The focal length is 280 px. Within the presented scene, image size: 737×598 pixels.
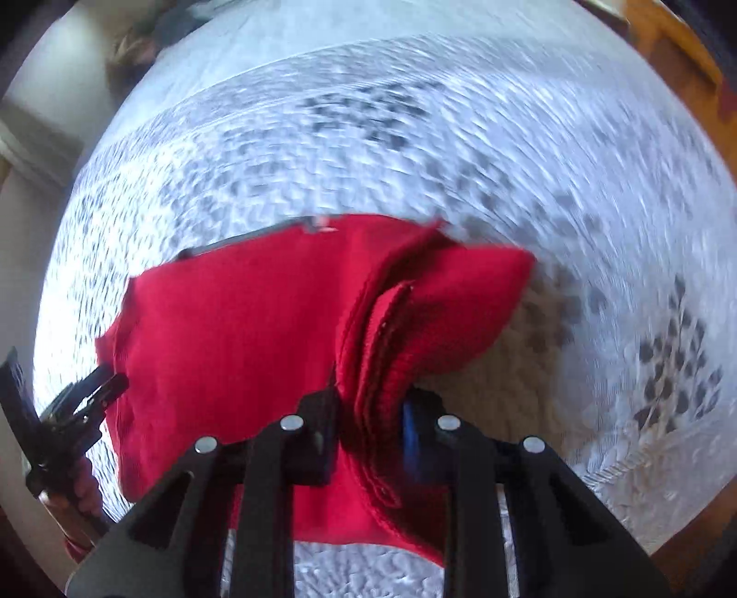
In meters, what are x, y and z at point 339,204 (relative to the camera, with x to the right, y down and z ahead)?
(-0.028, -0.094, 0.259)

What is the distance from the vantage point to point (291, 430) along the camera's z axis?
7.5 cm

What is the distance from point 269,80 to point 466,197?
0.402 metres

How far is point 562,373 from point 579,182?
0.608 ft

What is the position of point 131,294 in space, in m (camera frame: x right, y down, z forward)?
(-0.297, -0.010, 0.261)

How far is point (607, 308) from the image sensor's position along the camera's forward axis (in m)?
0.170

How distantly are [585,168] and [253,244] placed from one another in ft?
1.127

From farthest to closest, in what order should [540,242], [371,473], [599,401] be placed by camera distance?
1. [540,242]
2. [599,401]
3. [371,473]

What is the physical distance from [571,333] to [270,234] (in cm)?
27.3

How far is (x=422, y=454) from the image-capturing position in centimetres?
6.9

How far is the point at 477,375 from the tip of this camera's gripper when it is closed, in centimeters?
9.8

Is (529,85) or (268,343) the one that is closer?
(268,343)

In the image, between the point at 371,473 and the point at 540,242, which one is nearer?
the point at 371,473

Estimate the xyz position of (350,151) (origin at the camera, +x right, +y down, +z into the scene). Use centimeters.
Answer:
(-2.1, -16.4, 27.6)

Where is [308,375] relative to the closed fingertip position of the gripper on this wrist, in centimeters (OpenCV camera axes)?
(-4.4, 1.6, 6.5)

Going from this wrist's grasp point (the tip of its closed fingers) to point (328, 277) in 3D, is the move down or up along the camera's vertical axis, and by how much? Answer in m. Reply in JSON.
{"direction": "up", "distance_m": 0.055}

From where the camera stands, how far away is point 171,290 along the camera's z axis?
0.247 metres

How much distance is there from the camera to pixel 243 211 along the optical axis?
0.279 m

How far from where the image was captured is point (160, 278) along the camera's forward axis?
0.848 feet

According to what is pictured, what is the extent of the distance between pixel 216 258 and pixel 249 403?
143 millimetres

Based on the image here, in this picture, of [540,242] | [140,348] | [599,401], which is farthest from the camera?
[140,348]

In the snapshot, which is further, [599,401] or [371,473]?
[599,401]

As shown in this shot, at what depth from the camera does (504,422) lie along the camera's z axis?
0.572 feet

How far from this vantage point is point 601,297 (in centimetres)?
17.4

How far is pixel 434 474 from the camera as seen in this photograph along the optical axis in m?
0.065

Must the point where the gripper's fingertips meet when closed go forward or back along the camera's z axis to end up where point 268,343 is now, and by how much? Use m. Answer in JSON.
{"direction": "forward", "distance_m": 0.074}

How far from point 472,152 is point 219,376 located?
1.024 ft
